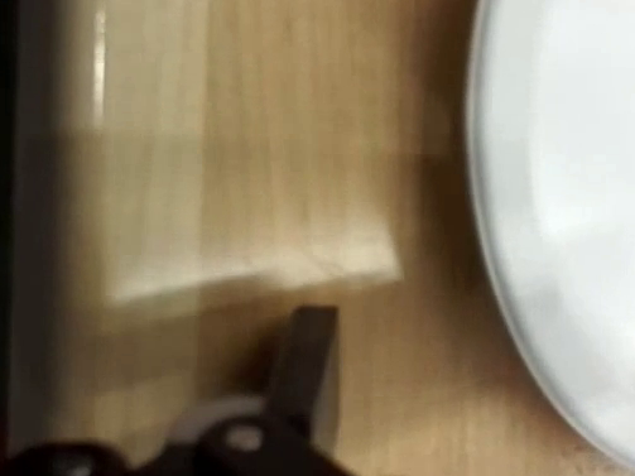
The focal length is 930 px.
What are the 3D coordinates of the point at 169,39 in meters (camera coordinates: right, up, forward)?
(-0.022, 0.030, 0.142)

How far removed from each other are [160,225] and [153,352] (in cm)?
1.9

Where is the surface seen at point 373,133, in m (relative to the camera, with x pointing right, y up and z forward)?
(0.010, 0.018, 0.158)

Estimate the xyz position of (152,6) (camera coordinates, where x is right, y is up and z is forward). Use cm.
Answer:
(-2.4, 3.4, 14.0)

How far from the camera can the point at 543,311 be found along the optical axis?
163 millimetres

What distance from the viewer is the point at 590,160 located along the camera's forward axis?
7.13 inches

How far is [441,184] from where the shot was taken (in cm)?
16.5

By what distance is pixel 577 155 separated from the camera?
18.0cm

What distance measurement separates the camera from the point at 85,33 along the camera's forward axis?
0.14 meters

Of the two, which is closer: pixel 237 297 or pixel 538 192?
pixel 237 297

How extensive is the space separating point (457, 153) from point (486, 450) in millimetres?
57

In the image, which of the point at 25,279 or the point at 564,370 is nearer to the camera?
the point at 25,279

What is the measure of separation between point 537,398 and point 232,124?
0.08 metres

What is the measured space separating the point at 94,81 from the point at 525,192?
0.239 feet

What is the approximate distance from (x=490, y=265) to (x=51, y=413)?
0.07 meters

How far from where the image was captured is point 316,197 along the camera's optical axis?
0.15 m

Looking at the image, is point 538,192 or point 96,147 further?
point 538,192

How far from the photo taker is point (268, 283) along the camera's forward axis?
0.15 meters

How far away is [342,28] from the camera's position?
15.5cm

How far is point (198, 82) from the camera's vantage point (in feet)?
0.47

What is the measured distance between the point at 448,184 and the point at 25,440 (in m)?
0.08
